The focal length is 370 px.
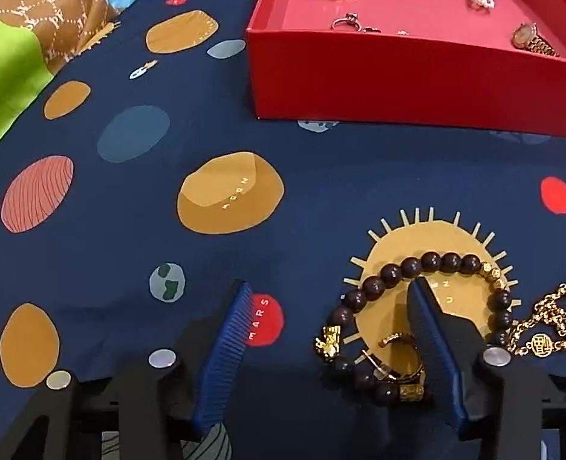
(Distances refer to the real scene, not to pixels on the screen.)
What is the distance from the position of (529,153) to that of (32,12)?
0.357 metres

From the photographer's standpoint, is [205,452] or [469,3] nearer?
[205,452]

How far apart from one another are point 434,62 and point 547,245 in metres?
0.093

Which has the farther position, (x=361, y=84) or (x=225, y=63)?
(x=225, y=63)

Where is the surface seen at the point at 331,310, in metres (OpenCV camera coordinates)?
(0.016, 0.028, 0.126)

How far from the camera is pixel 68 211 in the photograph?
0.155 m

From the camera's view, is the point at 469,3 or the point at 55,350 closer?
the point at 55,350

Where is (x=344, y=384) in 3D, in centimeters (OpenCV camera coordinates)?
(1.8, 5.0, 11.2)

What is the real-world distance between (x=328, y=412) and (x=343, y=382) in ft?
0.036

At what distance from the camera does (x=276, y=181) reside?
15.6 centimetres

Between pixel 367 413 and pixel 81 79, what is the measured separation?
0.257 meters

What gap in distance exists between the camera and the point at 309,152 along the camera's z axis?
0.163 metres

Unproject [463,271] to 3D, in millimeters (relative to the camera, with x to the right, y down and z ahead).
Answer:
(67, 17, 127)

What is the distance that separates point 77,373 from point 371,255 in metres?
0.120

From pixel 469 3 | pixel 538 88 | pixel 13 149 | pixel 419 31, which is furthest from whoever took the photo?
pixel 469 3

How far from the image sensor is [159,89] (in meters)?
0.198

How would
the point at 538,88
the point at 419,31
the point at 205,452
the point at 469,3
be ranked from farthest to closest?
the point at 469,3, the point at 419,31, the point at 538,88, the point at 205,452

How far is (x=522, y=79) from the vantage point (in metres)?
0.132

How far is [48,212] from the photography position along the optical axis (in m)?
0.156

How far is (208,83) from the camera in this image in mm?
197

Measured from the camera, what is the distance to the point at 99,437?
7.4 centimetres

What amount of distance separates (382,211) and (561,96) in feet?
0.361

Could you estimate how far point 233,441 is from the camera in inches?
4.10
